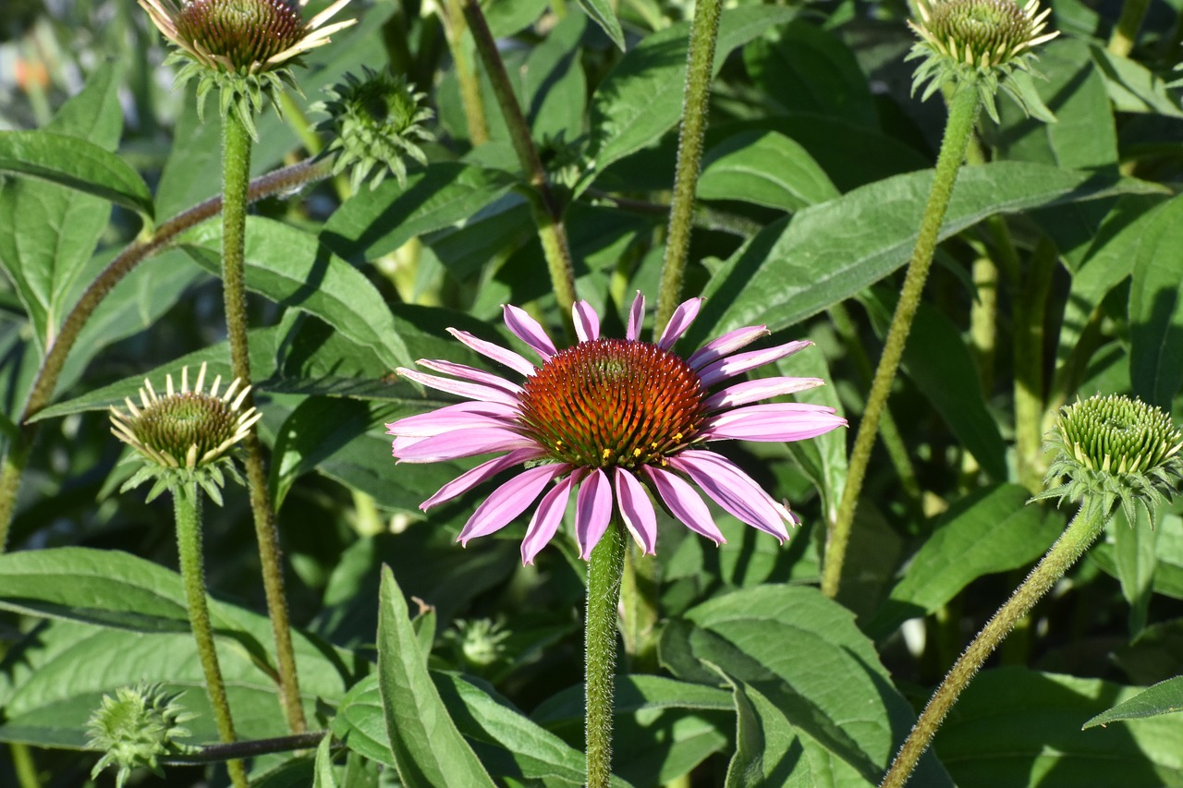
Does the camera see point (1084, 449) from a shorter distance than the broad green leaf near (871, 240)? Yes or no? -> yes
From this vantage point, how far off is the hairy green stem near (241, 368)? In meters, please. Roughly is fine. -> 0.42 meters
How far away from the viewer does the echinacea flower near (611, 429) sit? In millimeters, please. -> 364 millimeters
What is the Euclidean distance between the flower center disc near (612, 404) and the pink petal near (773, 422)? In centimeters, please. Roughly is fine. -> 3 centimeters
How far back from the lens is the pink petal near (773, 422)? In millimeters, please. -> 370 millimeters
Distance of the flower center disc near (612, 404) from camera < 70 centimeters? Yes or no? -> yes
